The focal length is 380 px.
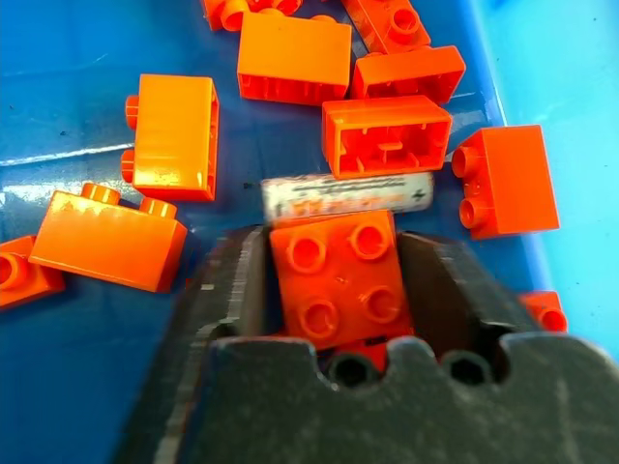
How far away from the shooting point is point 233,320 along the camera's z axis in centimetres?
6.4

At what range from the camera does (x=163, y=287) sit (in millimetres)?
96

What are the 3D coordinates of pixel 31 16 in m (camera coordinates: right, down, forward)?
(-0.084, -0.065, 0.116)

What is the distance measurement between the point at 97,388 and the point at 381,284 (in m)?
0.08

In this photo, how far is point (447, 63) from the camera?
109 millimetres

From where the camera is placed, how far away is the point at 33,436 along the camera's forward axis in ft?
0.32

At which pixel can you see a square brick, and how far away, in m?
(338, 275), 0.097 m

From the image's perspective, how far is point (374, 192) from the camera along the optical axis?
0.10 meters

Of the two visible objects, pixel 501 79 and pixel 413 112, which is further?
pixel 501 79

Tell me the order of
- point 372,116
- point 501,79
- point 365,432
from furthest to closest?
1. point 501,79
2. point 372,116
3. point 365,432

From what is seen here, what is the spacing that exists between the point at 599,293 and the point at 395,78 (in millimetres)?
93

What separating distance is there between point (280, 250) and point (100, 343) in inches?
2.15

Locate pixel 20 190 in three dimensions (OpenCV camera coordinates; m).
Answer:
(-0.080, -0.011, 0.107)

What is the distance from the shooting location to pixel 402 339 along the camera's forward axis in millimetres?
60

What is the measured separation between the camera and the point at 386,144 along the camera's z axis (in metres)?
0.10

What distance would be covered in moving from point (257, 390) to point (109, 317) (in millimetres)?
69

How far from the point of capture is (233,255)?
0.09 meters

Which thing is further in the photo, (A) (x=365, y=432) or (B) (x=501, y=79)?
(B) (x=501, y=79)
